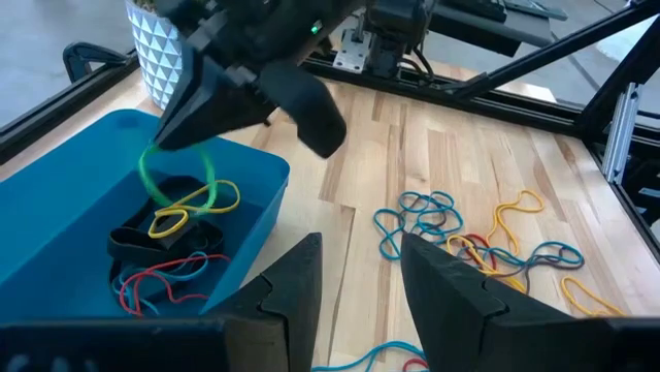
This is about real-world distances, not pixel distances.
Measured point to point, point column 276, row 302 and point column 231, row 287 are 8.2 inches apart.
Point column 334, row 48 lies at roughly 24.9 inches from the camera.
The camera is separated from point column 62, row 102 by 15.3 inches.
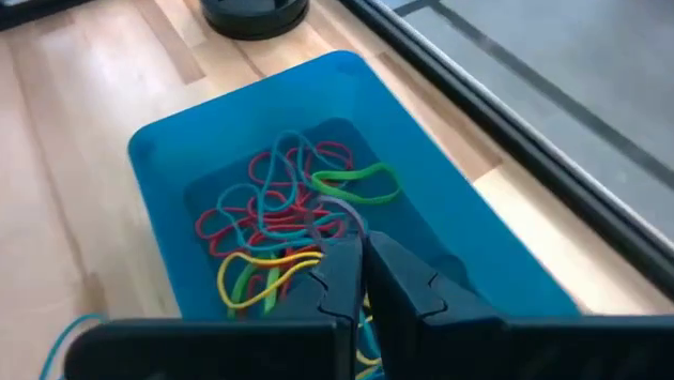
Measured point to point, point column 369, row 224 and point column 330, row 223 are 1.3 inches apart.
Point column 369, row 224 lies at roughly 11.0 inches from the camera.
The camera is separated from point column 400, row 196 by 11.5 inches.
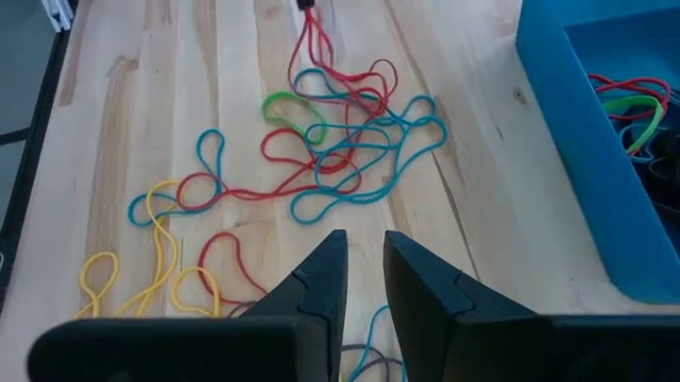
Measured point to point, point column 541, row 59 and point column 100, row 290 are 14.9 inches apart.
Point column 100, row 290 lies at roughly 10.5 inches from the camera.
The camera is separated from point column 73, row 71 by 15.2 inches.
